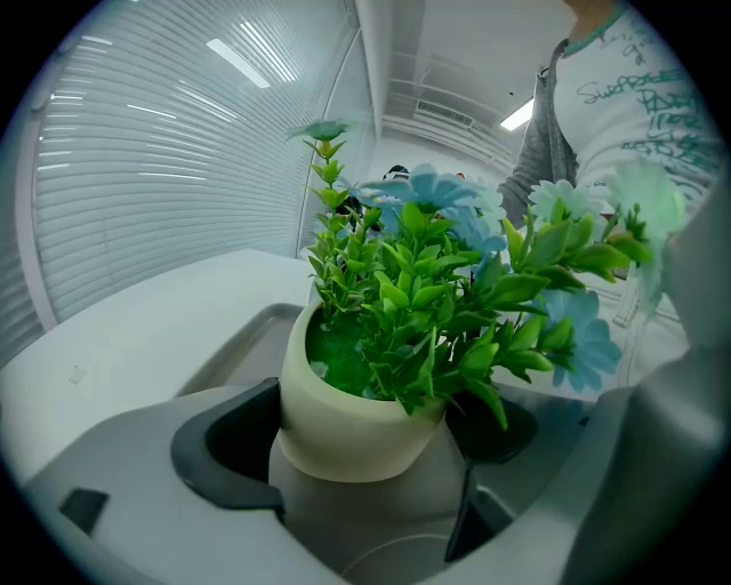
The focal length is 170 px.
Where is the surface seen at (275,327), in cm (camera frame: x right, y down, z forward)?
(-11.2, 4.1, 19.9)

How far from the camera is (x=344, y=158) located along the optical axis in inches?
52.14

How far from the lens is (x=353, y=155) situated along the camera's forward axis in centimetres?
153.8

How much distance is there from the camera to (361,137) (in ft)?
5.16

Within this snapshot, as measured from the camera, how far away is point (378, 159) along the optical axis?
2631mm

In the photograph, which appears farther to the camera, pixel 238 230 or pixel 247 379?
pixel 238 230

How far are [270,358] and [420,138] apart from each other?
12.980 feet

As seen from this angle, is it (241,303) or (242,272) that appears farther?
(242,272)

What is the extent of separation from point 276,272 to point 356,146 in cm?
195.5

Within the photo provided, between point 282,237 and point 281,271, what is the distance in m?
0.57

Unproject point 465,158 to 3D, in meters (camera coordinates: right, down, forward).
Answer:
(1.933, -2.652, 2.558)

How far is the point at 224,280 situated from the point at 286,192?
67.7 cm

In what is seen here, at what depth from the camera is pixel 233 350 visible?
14.3 centimetres

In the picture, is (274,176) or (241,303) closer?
(241,303)

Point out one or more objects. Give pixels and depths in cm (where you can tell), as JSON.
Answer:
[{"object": "green sprigs", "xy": [423, 298]}, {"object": "grey tray", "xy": [254, 330], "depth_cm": 17.7}, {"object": "potted flower", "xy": [342, 425]}]

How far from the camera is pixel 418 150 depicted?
256.5 centimetres

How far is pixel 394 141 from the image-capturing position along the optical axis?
253.0 centimetres

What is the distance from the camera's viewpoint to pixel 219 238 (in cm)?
46.3
